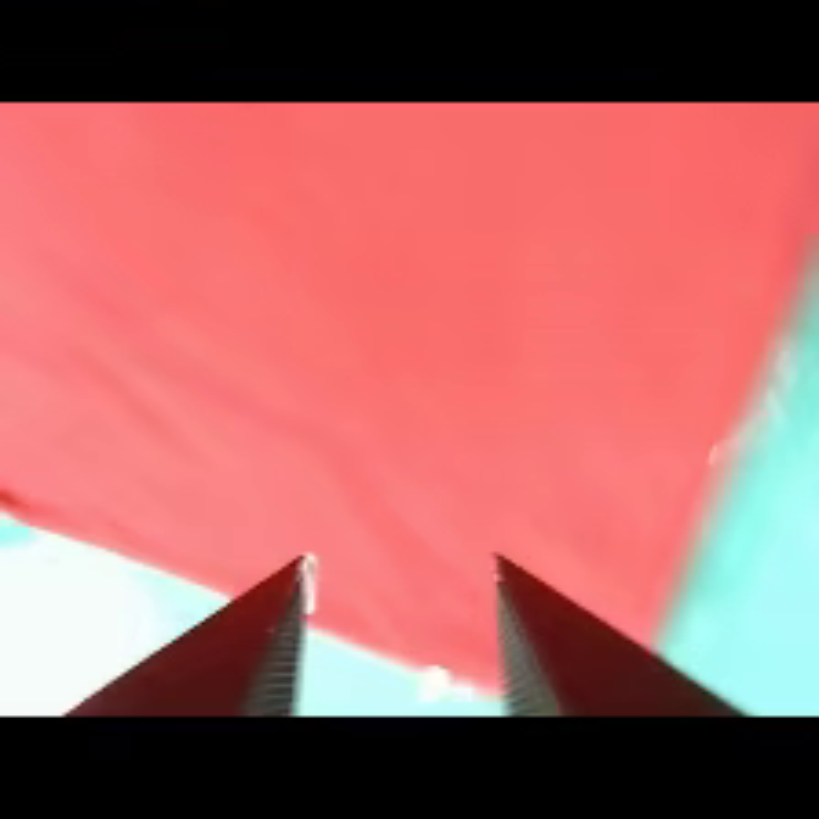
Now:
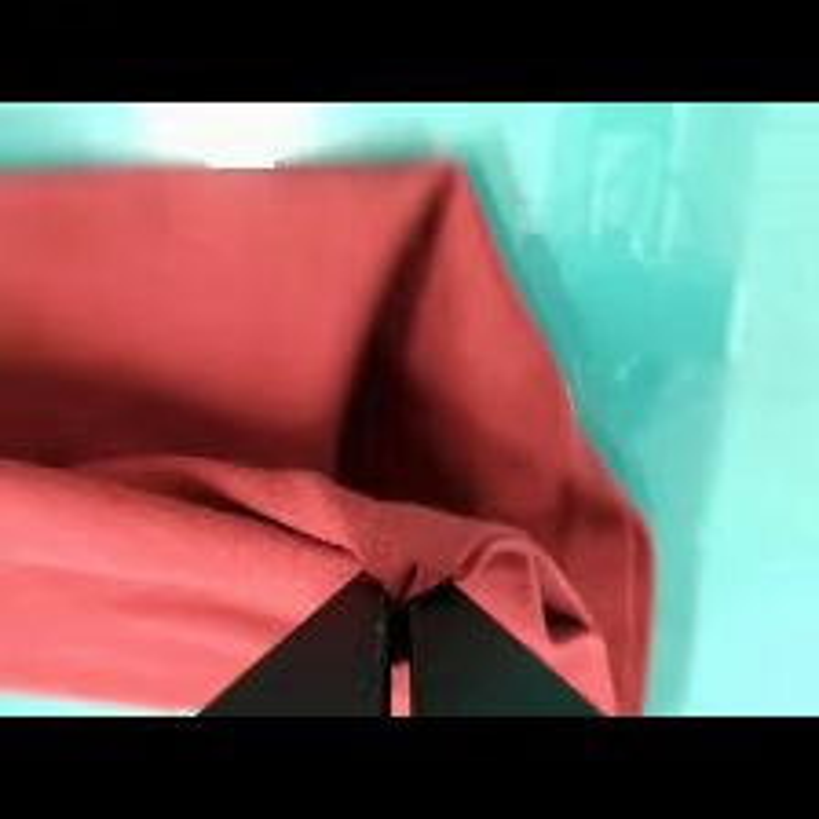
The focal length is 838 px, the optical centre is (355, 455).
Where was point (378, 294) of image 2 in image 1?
out of view
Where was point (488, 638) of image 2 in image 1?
on the gripper
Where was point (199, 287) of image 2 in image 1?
out of view
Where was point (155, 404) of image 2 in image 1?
out of view
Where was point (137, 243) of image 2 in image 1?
out of view
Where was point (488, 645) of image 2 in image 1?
on the gripper
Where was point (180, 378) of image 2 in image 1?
out of view
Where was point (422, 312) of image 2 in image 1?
out of view
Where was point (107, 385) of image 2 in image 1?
out of view
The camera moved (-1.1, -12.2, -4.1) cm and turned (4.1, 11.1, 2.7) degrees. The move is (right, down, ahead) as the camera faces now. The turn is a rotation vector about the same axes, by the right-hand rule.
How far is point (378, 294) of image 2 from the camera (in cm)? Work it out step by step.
In image 1: out of view, so can't triangulate
Depth by eye ≈ 22.5 cm
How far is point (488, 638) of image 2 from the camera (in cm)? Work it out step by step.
In image 1: it moves with the camera, so can't triangulate
Depth by eye ≈ 12.6 cm
